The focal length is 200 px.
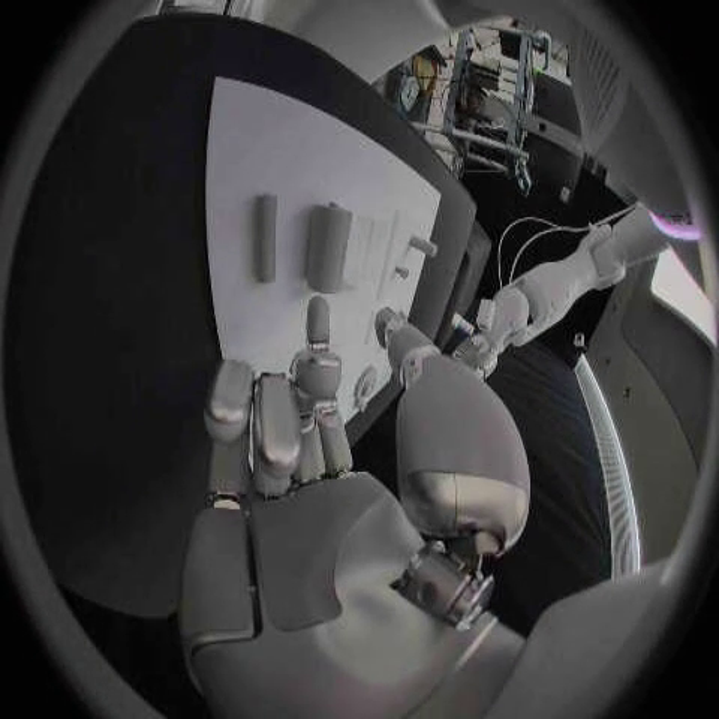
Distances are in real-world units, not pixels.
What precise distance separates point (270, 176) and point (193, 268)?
74mm

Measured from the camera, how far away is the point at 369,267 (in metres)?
0.251

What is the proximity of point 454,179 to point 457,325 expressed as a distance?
94.5cm

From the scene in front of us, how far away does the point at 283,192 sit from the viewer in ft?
0.417

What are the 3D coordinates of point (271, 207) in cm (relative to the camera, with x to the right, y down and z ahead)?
(-5.5, -8.0, 11.3)

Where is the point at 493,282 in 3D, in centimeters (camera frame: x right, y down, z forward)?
(195.5, -84.5, 234.8)

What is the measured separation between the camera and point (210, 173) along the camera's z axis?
0.273 feet

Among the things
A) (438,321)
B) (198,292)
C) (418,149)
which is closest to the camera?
(198,292)

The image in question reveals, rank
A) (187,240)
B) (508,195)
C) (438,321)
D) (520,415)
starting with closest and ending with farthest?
(187,240) → (438,321) → (520,415) → (508,195)

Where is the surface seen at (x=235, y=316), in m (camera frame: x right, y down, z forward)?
(-0.094, -0.026, 0.142)

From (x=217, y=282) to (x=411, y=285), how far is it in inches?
13.48

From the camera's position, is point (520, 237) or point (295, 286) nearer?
point (295, 286)

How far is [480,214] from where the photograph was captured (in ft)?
7.201

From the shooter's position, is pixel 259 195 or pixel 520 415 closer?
pixel 259 195

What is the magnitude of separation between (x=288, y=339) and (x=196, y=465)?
0.150 metres

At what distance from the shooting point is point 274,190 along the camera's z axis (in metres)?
0.122

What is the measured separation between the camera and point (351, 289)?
243 millimetres

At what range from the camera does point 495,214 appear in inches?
80.78

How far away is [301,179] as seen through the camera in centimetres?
13.2

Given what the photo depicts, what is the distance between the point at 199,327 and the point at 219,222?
0.064 metres

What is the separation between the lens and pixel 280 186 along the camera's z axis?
0.404 feet

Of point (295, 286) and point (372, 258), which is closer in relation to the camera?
point (295, 286)

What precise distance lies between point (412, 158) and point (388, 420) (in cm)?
81.1
